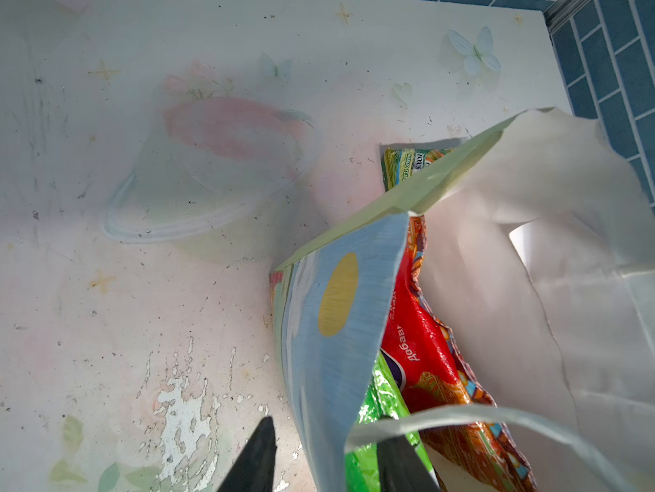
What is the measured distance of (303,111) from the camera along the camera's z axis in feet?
1.245

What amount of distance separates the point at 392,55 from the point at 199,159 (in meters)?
0.331

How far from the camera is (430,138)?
1.444 feet

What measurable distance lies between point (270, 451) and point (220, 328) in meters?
0.250

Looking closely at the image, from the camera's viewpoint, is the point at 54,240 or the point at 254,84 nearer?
the point at 54,240

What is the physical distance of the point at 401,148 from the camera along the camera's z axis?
41.9cm

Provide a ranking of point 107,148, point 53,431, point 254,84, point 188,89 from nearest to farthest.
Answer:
point 53,431 < point 107,148 < point 188,89 < point 254,84

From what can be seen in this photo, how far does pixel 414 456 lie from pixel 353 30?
1.640ft

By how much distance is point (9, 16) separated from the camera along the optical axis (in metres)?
0.296

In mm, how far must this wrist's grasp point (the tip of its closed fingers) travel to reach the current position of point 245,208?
278

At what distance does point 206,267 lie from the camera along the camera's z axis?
0.308m

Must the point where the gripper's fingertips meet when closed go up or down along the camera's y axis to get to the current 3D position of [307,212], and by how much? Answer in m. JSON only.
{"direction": "up", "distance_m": 0.094}

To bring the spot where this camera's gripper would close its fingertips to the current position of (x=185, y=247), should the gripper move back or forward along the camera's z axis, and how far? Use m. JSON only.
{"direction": "forward", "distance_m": 0.213}

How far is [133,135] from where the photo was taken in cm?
31.0

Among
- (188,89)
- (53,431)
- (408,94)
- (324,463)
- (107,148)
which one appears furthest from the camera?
(408,94)

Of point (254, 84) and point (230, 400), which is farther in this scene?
point (254, 84)

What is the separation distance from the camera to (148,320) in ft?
0.926

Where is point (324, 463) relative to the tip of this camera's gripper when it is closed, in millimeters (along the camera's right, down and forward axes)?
(0, 1, -17)

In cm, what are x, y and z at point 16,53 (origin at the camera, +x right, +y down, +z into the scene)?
(-31.7, -18.4, 29.1)

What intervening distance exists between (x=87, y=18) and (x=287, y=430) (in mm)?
485

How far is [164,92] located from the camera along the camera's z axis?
1.078 ft

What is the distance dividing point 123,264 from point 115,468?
0.186 m

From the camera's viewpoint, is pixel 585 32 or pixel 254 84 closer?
pixel 254 84

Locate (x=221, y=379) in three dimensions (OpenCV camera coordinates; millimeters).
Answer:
(-116, 137, 293)

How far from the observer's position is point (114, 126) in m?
0.307

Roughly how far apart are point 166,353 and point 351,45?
0.452 metres

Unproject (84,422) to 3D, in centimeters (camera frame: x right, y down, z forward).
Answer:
(-23.4, 15.8, 25.1)
